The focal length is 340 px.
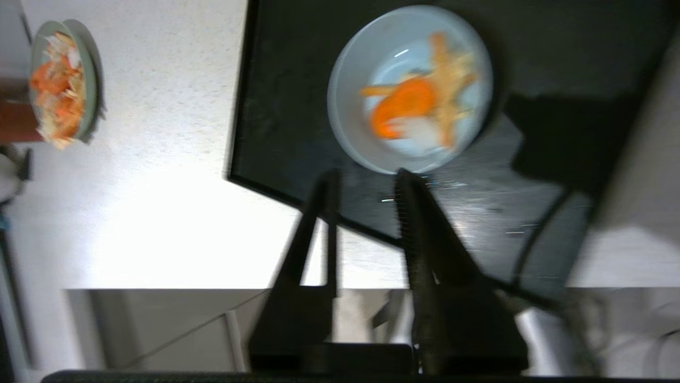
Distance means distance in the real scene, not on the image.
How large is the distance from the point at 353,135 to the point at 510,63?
0.140 meters

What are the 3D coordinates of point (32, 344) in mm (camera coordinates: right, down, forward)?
(-776, 377, 848)

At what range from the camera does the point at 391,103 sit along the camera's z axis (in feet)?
0.963

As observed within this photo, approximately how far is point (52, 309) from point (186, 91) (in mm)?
684

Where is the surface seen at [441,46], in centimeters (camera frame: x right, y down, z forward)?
(7.7, -11.4, 26.3)

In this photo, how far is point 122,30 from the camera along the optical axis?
0.534 metres

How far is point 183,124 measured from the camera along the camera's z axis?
48.5cm

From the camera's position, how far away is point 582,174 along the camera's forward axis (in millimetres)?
257

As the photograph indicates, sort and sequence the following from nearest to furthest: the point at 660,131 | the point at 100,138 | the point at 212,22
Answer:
the point at 660,131 < the point at 212,22 < the point at 100,138

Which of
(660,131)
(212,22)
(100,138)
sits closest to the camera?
(660,131)

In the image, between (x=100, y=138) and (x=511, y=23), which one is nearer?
(x=511, y=23)

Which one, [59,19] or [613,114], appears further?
[59,19]

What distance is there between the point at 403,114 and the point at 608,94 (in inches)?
5.83

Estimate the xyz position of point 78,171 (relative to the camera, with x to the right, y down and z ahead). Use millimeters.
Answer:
(-508, -44, 652)

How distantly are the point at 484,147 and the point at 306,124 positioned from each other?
0.612ft

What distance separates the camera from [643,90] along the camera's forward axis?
0.770ft

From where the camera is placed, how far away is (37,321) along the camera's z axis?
0.827 m

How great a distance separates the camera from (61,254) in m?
0.724

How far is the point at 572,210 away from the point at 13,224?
1164 mm

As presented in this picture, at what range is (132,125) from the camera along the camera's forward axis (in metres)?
0.547

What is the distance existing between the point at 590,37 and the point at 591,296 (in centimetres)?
19.9

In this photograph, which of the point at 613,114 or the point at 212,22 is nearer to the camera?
the point at 613,114

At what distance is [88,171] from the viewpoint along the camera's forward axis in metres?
0.632
